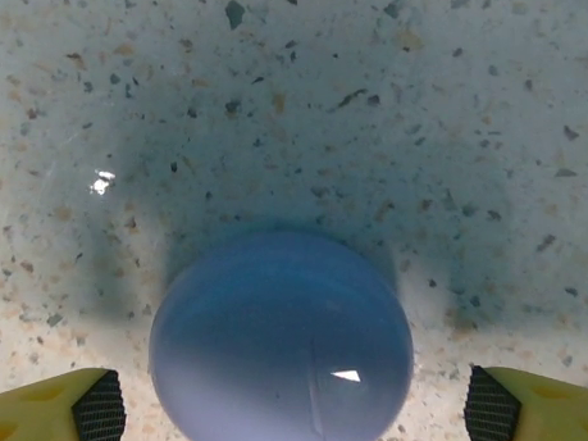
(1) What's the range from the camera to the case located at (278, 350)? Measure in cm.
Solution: Its depth is about 8.8 centimetres.
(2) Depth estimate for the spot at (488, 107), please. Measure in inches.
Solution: Around 3.5 inches.
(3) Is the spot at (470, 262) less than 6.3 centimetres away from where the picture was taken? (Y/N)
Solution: N.
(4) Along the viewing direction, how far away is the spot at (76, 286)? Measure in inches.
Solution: The depth is 4.1 inches.
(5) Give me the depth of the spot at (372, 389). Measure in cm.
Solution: It's roughly 9.3 centimetres from the lens.
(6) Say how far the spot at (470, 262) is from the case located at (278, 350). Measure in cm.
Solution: approx 4.2 centimetres
